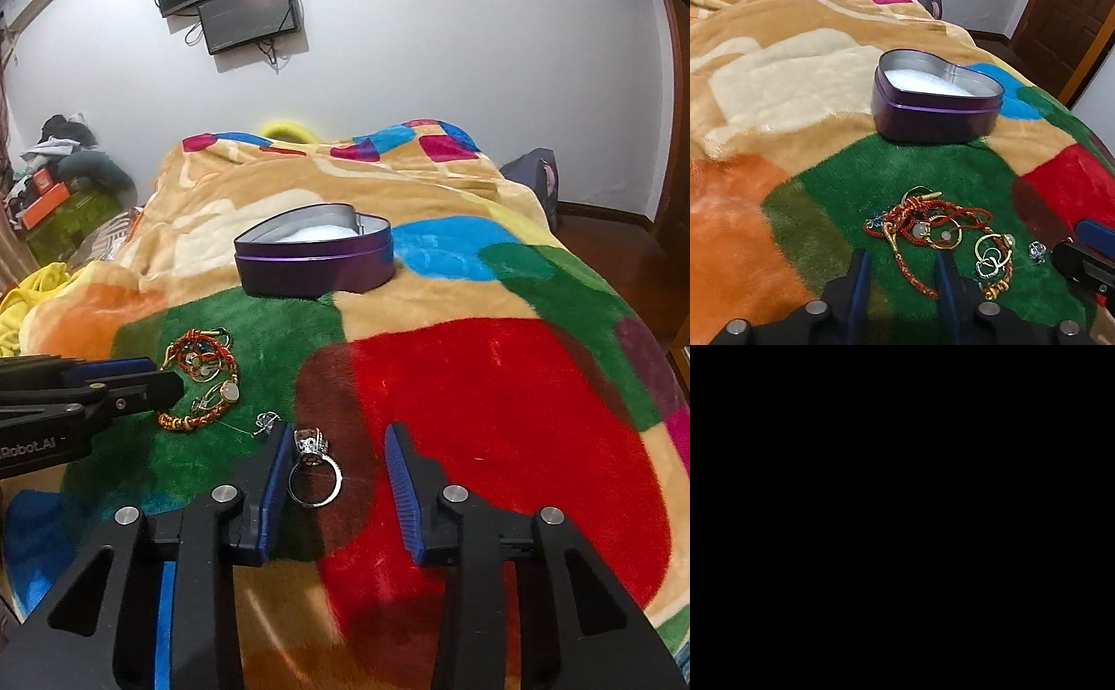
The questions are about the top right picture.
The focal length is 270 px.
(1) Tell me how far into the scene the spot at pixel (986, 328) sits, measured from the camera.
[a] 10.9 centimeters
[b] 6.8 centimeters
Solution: b
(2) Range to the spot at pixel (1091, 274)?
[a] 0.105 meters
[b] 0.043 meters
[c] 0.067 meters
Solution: a
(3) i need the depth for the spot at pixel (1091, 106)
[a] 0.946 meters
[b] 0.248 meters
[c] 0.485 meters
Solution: a
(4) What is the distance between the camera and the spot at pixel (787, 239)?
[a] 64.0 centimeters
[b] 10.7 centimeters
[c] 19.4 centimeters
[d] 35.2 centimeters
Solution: b
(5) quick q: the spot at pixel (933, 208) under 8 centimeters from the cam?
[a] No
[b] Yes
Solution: a
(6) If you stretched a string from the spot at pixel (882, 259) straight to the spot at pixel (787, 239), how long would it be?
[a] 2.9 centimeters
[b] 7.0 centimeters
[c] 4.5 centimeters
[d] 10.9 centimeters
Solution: c
